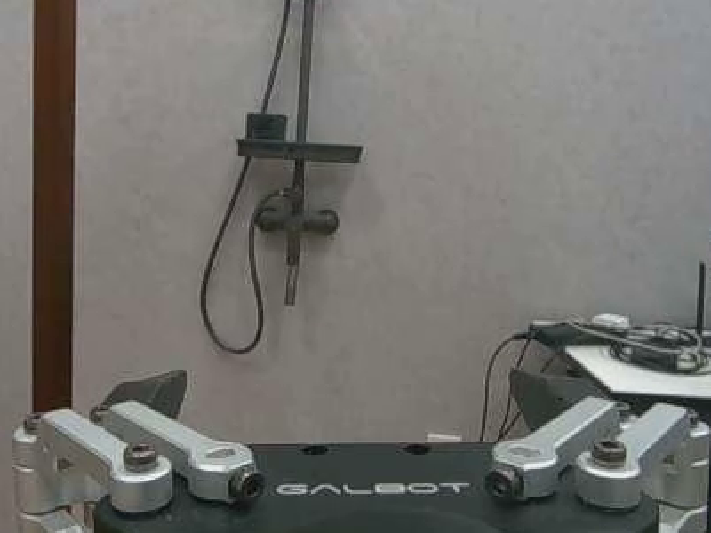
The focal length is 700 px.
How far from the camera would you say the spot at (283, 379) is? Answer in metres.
1.738 metres
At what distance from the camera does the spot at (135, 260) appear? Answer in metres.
1.678 metres
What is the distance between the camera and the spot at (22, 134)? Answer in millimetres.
1565 millimetres
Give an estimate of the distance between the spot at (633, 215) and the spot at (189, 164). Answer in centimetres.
107.1 centimetres
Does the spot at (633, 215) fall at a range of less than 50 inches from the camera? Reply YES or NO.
NO
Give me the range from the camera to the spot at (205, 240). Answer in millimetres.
1677 millimetres
